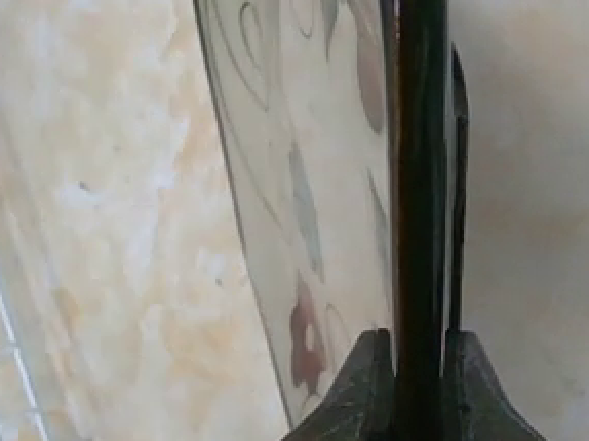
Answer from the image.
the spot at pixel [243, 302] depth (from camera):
37.7 cm
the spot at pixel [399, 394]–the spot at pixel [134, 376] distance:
31.6 cm
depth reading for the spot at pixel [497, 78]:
31.1 cm
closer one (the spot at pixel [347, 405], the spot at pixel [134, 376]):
the spot at pixel [347, 405]
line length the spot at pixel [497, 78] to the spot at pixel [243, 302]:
14.2 cm
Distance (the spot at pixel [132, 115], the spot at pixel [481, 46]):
16.2 cm
